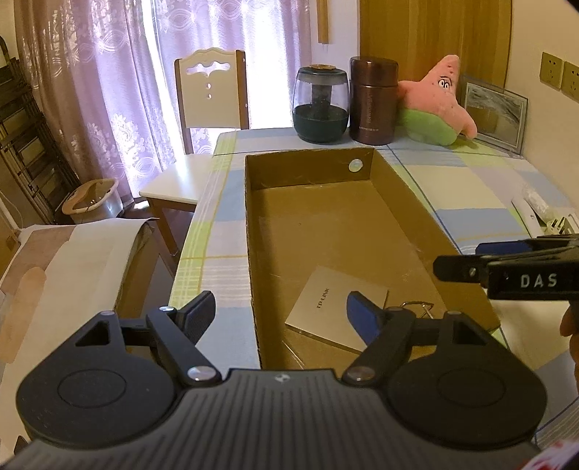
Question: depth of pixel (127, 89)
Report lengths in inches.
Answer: approx. 45.8 inches

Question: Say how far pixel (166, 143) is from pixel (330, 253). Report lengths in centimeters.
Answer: approx. 144.1 centimeters

